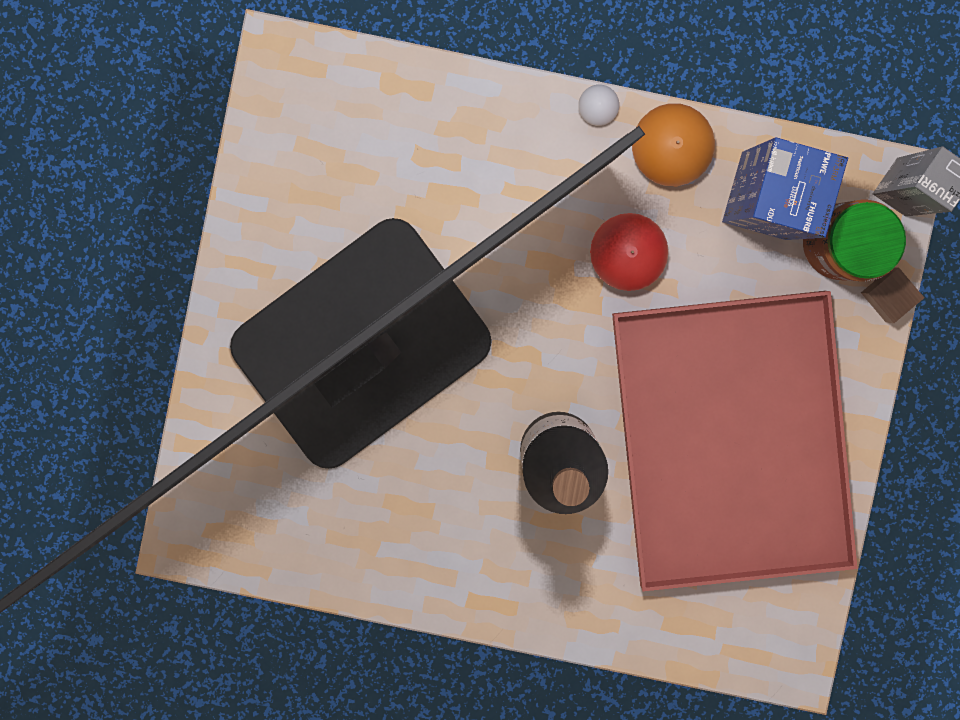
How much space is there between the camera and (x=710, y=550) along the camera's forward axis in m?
1.793

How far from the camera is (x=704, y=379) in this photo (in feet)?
5.853

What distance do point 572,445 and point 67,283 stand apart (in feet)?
4.189

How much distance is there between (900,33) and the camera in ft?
8.566

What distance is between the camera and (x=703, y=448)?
1788mm

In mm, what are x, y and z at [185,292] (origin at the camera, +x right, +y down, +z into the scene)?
(-430, -99, 2640)

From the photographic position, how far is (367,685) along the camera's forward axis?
2670 mm

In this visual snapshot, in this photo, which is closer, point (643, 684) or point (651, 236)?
point (651, 236)

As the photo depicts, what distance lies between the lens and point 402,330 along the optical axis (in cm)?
177.7

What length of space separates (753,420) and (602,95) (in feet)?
1.157

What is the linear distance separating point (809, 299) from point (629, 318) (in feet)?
0.584

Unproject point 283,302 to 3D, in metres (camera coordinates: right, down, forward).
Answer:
(-0.193, -0.056, 1.776)

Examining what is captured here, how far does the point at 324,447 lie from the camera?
70.23 inches

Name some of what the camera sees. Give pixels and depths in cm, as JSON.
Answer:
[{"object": "ball", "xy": [598, 105], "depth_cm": 173.3}, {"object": "jar", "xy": [858, 242], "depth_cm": 164.3}]

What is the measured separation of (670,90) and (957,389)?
605 mm

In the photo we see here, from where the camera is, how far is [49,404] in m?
2.651

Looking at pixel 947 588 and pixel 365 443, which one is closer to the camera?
pixel 365 443
